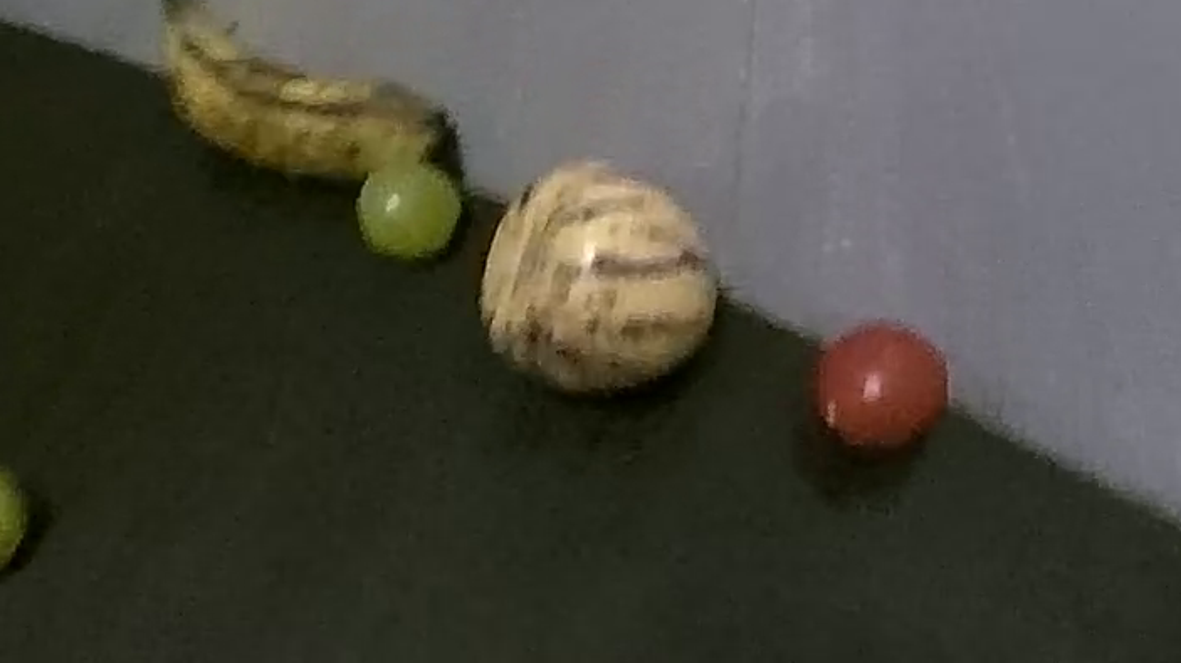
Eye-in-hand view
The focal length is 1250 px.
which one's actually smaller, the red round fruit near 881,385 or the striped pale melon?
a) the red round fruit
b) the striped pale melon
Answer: a
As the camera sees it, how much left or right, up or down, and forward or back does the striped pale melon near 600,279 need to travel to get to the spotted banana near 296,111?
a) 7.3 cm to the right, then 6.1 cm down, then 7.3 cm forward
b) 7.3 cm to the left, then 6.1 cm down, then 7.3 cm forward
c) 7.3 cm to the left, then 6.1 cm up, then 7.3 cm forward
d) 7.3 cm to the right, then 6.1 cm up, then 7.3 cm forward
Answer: c
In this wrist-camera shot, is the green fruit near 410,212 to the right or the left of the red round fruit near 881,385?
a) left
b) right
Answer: a
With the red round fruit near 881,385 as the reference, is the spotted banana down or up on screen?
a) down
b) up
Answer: b
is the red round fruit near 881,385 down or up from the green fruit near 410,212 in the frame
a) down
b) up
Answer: a
